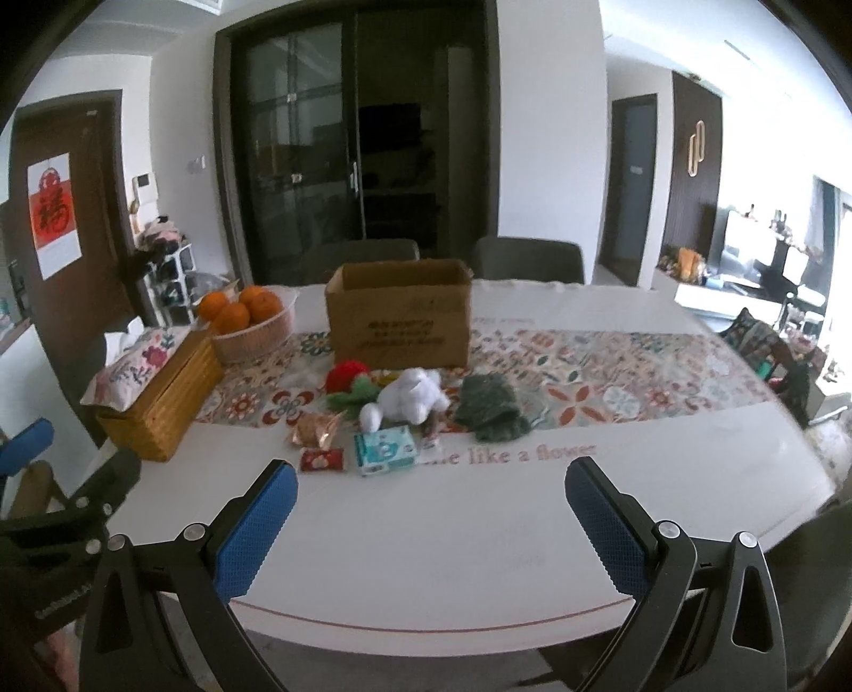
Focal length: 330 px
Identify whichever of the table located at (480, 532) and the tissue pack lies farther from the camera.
tissue pack
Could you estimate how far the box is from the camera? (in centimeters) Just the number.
51.0
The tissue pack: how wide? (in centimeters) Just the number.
7.5
